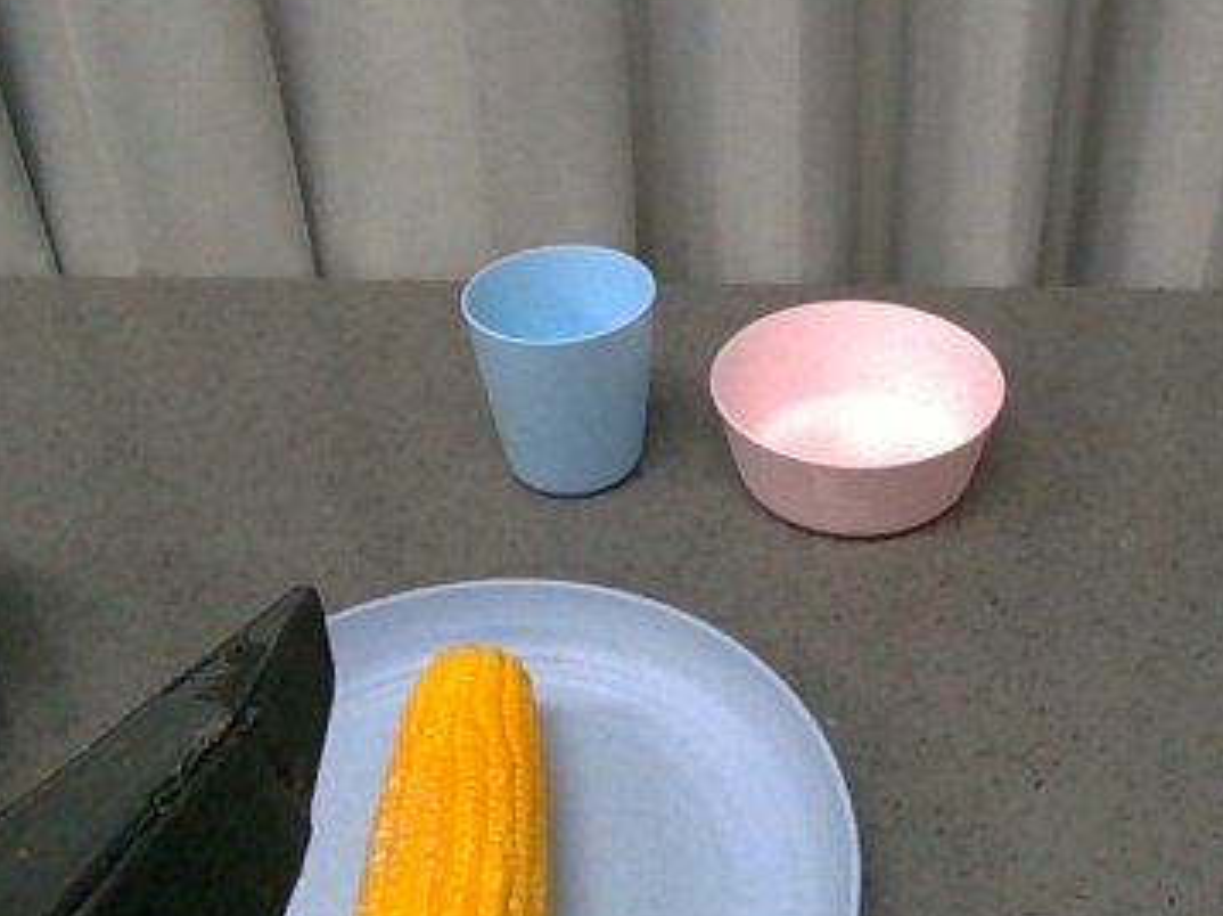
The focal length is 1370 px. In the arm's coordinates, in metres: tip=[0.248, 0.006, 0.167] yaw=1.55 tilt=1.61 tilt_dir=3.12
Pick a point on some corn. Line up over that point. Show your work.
Corn: pixel (442, 886)
Going straight down, the gripper lands: below the picture
Gap right in the picture ~ -0.092 m
Gap up in the picture ~ 0.160 m
Picture right, in the arm's axes = (cos(yaw), sin(yaw)) = (cos(1.55), sin(1.55)) = (0.021, 1.000)
Picture up, in the arm's axes = (-sin(yaw), cos(yaw)) = (-1.000, 0.021)
Move = gap right * picture right + gap up * picture up = -0.092 * (0.021, 1.000) + 0.160 * (-1.000, 0.021) = (-0.162, -0.089) m
Goal = tip + move = (0.248, 0.006) + (-0.162, -0.089) = (0.086, -0.083) m
Length of the move = sqrt((-0.162)**2 + (-0.089)**2) = 0.185 m
Lined up to begin with (within 0.02 m)? 0.185 >= 0.02, so no
